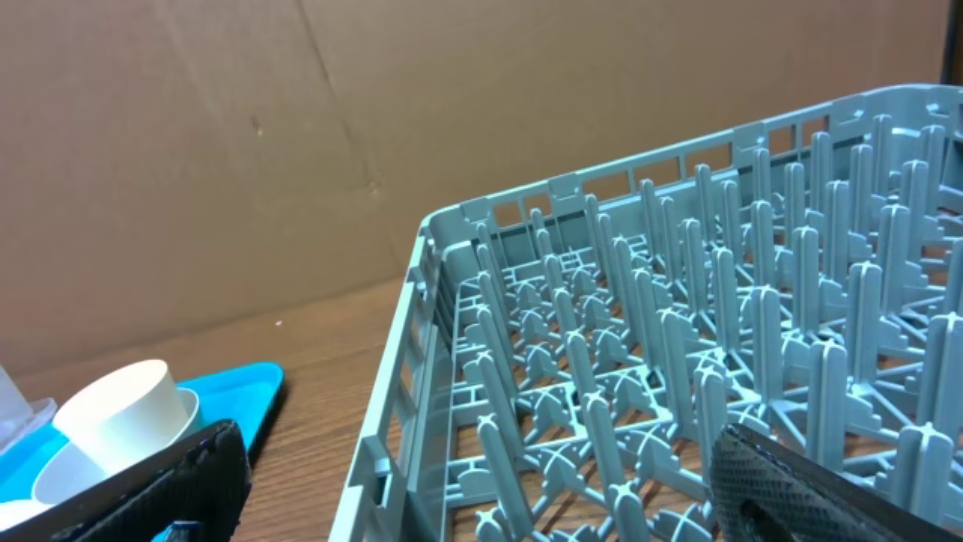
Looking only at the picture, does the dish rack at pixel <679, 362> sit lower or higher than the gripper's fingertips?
The dish rack at pixel <679, 362> is higher in the picture.

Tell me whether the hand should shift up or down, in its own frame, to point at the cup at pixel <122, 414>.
For pointing at the cup at pixel <122, 414>, the required vertical shift in the tool frame is down.

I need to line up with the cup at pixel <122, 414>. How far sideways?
Looks like 10.2 inches left.

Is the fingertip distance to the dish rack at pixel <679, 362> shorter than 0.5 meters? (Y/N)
Y

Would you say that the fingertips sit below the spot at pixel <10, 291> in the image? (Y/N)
Y.

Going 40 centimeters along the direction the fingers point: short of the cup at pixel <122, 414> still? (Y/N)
N

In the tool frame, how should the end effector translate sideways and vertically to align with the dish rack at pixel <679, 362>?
The gripper should go 4.6 inches right and 3.8 inches down.

